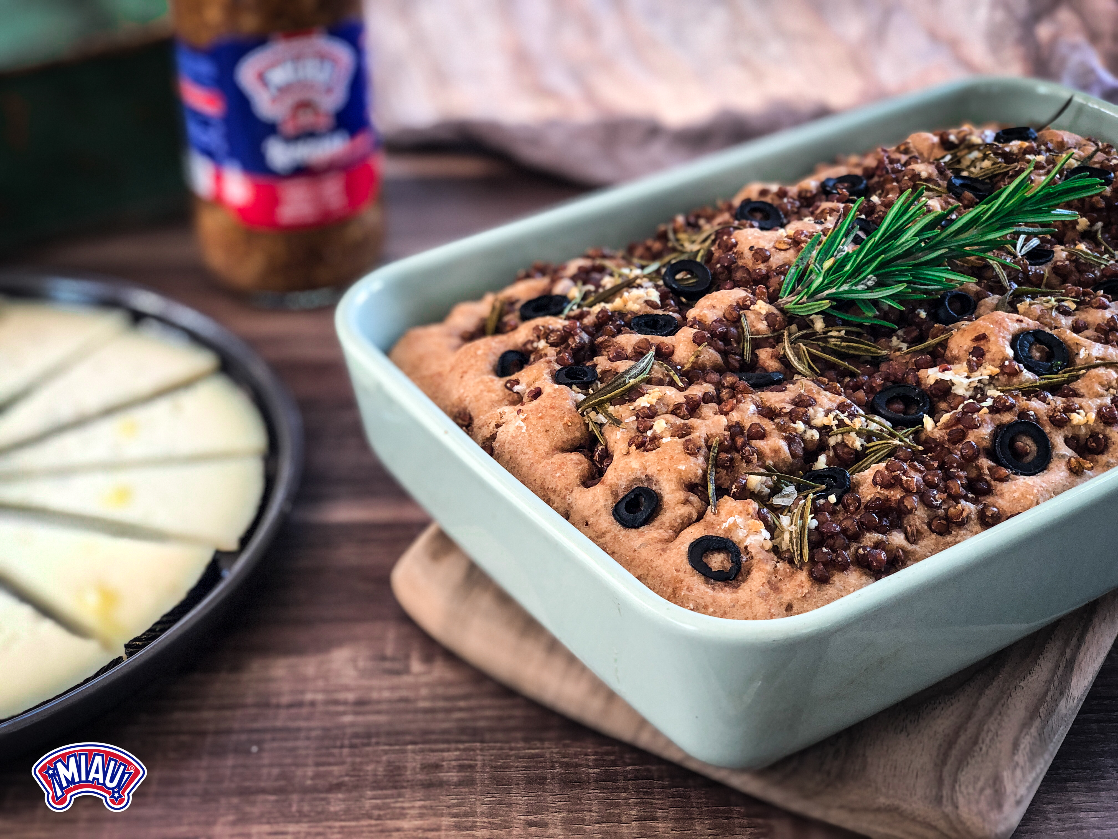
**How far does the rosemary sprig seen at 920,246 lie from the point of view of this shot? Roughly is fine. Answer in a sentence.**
Along the camera's viewing axis, the rosemary sprig seen at 920,246 is 0.46 meters out.

